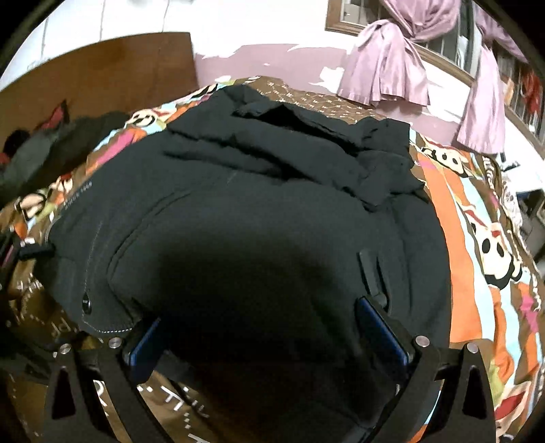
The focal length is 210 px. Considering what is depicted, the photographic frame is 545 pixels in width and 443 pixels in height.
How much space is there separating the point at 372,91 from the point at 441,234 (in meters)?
0.962

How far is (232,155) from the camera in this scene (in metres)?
0.292

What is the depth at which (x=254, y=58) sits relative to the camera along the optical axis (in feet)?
3.051

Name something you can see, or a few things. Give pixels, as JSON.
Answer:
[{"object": "patterned bedspread", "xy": [477, 239]}]

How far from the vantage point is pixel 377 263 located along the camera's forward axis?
0.179 m

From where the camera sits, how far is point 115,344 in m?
0.063

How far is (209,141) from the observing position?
0.308 meters

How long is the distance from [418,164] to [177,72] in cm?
136.9

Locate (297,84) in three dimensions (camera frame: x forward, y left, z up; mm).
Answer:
(988, -168, 907)

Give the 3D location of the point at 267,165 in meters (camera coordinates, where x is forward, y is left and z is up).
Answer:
(0.284, 0.003, 0.102)

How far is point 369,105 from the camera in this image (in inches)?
32.98

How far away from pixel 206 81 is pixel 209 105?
114.2cm

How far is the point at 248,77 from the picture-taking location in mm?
867

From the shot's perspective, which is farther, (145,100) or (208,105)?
(145,100)

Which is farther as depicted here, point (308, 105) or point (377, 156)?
point (308, 105)

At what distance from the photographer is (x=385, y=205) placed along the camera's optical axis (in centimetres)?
24.4

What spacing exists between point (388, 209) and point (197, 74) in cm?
157.3

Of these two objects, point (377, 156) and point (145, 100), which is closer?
point (377, 156)
